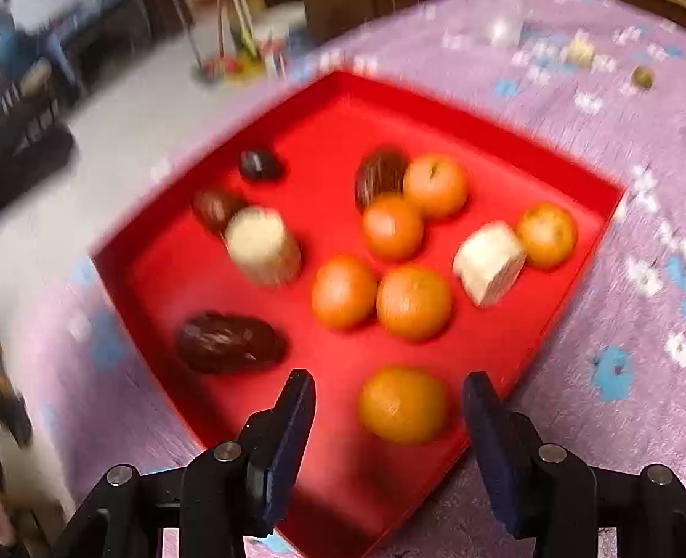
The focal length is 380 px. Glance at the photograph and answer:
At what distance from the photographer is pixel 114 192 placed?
1.602 meters

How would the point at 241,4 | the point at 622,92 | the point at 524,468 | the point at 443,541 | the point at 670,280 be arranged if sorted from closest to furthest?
the point at 524,468
the point at 443,541
the point at 670,280
the point at 622,92
the point at 241,4

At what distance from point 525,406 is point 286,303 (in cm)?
12.8

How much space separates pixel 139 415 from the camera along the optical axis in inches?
7.07

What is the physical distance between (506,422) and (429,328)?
7.8cm

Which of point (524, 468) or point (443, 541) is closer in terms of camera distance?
point (524, 468)

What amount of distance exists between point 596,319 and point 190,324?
0.203m

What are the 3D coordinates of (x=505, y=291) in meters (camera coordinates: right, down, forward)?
(0.080, 0.006, 0.174)

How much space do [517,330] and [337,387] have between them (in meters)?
0.090

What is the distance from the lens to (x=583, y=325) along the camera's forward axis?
161mm

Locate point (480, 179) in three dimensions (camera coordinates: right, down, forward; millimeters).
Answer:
(83, -61, 214)

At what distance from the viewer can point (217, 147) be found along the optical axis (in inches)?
9.45

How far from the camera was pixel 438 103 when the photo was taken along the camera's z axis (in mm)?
222

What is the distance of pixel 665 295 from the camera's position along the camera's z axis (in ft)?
0.510

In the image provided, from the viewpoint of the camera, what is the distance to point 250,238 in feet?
0.613

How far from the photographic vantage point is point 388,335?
0.581ft

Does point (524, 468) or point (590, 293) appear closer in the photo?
point (524, 468)

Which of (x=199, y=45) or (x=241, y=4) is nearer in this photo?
(x=241, y=4)

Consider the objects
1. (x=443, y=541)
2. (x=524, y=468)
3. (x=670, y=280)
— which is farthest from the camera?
(x=670, y=280)

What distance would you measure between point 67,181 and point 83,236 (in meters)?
0.696

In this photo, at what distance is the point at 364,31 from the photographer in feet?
1.153

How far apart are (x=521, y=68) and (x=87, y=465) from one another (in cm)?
45.0

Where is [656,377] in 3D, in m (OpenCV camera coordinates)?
(0.156, 0.050, 0.137)
